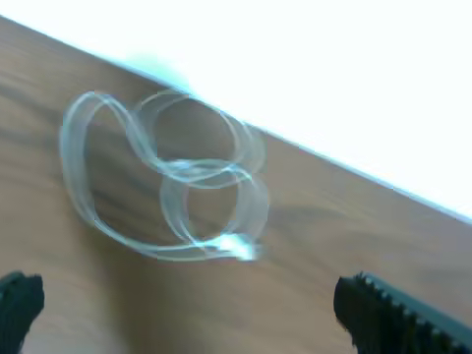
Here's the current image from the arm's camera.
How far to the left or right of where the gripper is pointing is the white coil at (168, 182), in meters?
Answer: 0.022 m to the left
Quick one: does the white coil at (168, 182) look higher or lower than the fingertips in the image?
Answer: higher
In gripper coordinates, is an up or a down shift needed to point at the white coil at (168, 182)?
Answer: down
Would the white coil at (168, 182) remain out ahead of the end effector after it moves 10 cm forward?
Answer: yes
